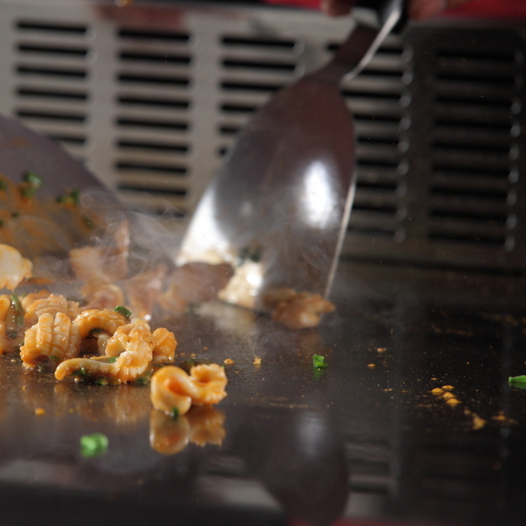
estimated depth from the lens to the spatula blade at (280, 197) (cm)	44.2
